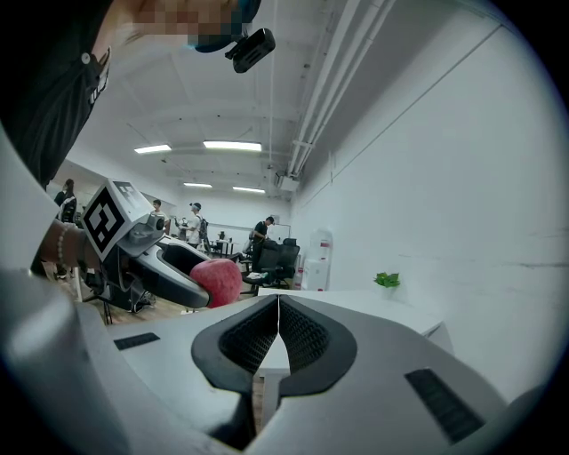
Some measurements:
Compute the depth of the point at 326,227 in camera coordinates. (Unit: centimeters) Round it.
205 centimeters.

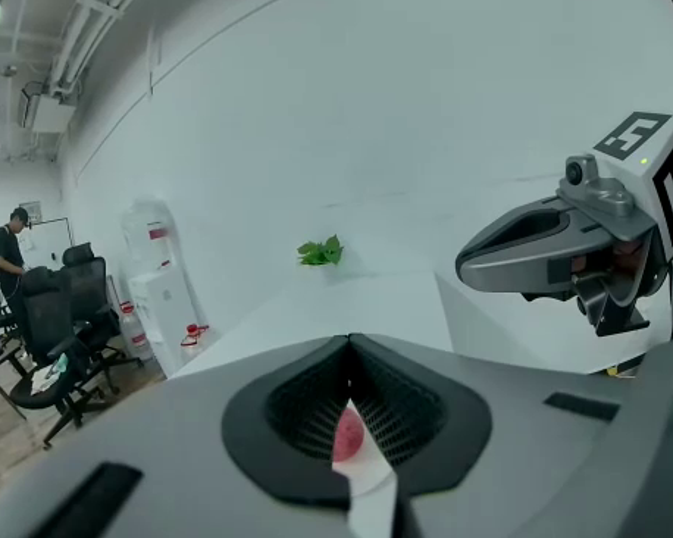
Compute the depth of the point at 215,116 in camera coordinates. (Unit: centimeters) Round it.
89 centimeters.

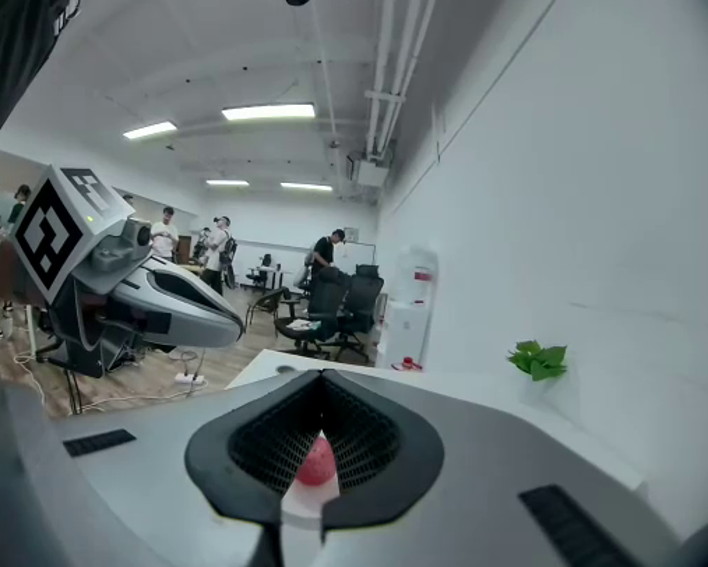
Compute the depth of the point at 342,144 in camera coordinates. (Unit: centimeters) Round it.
314 centimeters.

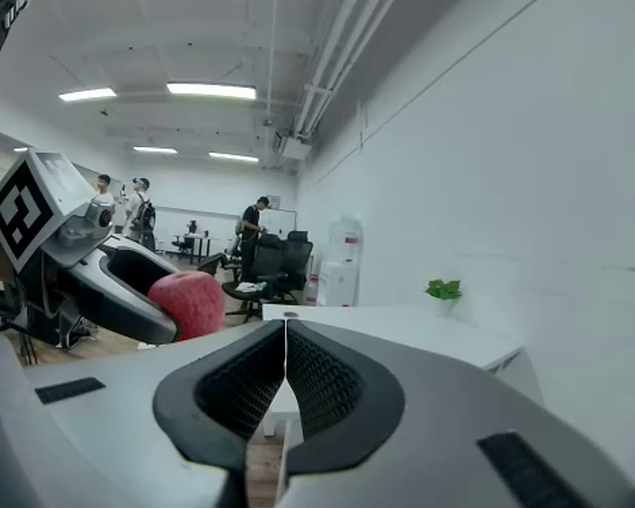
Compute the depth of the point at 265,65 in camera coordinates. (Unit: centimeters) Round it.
202 centimeters.

